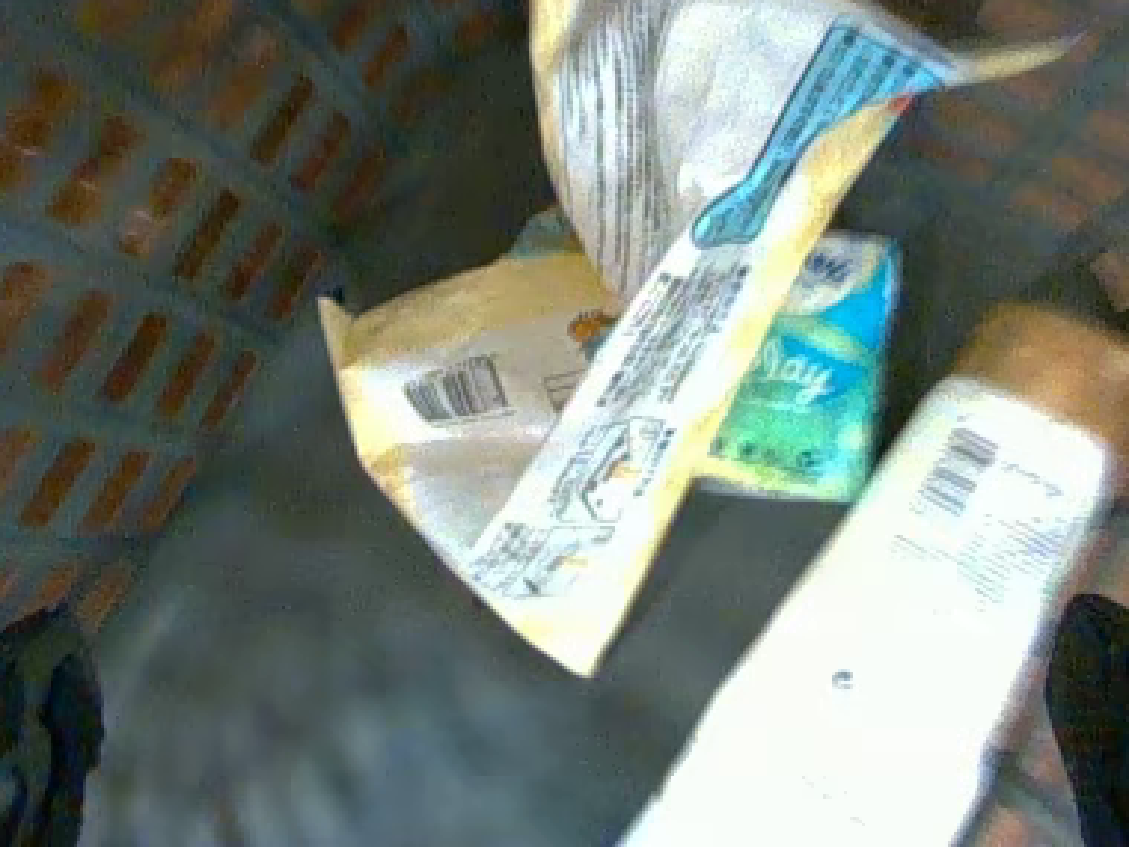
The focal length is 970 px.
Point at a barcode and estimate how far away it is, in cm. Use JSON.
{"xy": [461, 390], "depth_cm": 25.5}
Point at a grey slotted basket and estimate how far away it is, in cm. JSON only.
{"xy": [57, 25], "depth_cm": 17.3}
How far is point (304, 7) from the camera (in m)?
0.226
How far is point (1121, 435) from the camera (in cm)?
24.1
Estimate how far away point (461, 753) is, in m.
0.277
